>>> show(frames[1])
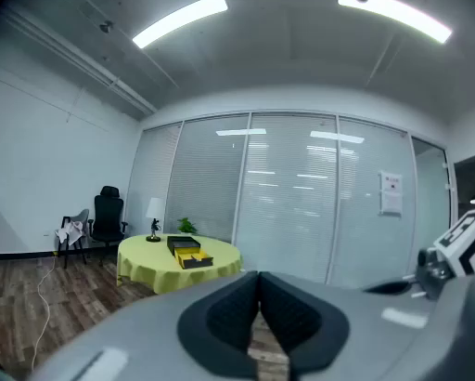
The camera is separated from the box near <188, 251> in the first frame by 0.9 m.
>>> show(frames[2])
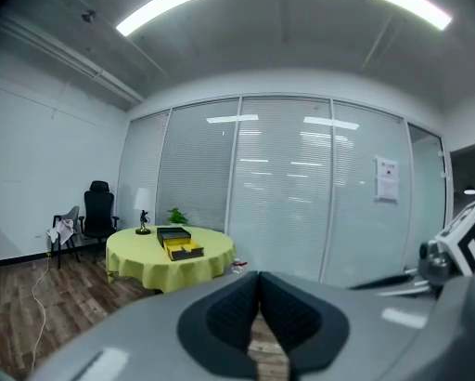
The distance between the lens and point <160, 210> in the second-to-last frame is 1.2 m.
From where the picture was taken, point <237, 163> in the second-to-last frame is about 1.7 m away.
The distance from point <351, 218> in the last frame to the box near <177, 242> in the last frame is 1.6 m.
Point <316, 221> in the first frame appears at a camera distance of 1.3 m.
